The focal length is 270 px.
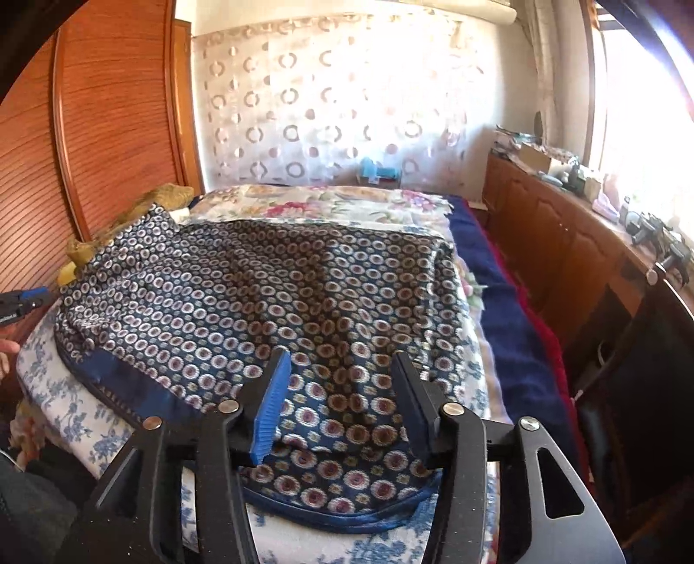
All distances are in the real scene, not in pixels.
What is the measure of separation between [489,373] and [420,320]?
0.38m

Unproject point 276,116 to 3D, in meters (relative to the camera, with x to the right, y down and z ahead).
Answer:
(-0.507, -1.345, 1.753)

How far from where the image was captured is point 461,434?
6.1cm

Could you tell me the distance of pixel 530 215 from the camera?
1.23 m

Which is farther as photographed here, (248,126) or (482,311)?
(248,126)

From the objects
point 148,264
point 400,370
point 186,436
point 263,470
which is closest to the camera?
point 186,436

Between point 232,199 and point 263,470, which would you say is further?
point 232,199

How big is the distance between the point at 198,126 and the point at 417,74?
186.3cm

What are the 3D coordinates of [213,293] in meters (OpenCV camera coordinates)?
(-0.148, 0.007, 0.285)

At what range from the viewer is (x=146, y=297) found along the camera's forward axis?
0.28 m

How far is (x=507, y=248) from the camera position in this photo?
60.99 inches

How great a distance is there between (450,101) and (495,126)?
1.431 feet

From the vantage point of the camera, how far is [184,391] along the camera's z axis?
18.5 centimetres

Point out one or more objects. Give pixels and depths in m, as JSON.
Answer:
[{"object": "wooden cabinet", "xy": [564, 243], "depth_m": 0.935}]

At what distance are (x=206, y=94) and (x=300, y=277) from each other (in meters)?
2.36

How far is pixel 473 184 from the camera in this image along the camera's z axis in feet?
6.22

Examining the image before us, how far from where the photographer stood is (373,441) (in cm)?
15.6

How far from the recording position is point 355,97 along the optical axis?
1.62 m
